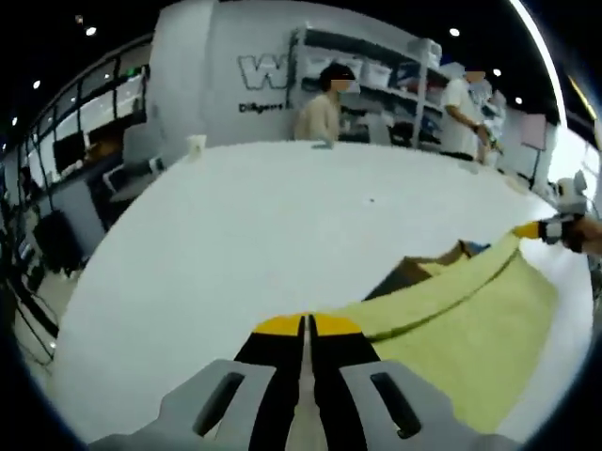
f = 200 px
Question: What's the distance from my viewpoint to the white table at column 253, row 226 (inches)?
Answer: 10.3 in

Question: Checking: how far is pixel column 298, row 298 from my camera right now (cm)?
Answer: 17.1 cm

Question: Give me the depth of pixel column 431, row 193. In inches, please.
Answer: 16.0 in

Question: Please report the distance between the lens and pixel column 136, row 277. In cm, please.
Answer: 16.8 cm

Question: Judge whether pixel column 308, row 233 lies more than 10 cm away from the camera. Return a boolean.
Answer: true

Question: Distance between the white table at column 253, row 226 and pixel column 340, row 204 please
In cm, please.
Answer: 14.6 cm

